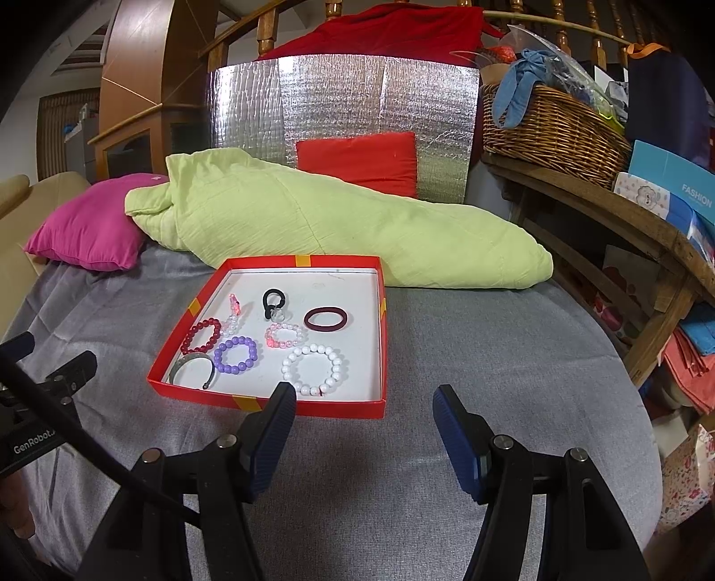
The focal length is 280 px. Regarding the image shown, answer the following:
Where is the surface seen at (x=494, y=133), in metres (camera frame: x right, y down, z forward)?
(0.373, -0.515, 0.586)

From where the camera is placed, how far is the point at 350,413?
0.239 m

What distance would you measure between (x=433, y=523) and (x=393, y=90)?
3.560ft

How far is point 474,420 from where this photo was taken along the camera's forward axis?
0.086 meters

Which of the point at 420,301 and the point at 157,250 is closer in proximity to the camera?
the point at 420,301

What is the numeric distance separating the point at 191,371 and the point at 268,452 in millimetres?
266

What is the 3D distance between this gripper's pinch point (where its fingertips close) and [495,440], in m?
0.069

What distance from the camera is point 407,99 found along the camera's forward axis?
0.724 metres

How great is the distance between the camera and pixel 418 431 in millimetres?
238

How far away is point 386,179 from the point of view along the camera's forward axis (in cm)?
80.9

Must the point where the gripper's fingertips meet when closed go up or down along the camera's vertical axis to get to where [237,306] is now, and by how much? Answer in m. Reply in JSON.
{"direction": "up", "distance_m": 0.049}

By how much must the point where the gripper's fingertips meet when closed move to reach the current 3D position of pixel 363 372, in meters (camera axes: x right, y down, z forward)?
(0.000, 0.024, 0.156)

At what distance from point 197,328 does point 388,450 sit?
0.293 m

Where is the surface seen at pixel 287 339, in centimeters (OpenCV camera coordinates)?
(-9.0, 2.9, 32.1)

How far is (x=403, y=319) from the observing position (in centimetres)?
37.5

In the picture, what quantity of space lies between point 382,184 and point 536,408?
0.778 metres

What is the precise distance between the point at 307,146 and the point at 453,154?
51.8cm

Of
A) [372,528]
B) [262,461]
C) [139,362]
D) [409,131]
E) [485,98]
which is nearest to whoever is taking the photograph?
[262,461]

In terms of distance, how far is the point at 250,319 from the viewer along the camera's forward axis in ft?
1.152

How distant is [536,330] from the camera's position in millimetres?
367

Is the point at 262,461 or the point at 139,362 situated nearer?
the point at 262,461

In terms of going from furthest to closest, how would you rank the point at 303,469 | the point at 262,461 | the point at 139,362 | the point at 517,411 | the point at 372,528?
the point at 139,362, the point at 517,411, the point at 303,469, the point at 372,528, the point at 262,461

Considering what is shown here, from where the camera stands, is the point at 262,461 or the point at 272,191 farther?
the point at 272,191

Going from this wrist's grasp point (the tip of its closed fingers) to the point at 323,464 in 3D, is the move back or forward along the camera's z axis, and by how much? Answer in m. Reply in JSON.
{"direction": "forward", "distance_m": 0.079}

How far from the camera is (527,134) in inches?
18.71

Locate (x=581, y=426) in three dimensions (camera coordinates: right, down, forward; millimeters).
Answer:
(260, 132, 229)

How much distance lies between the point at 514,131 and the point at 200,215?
735 millimetres
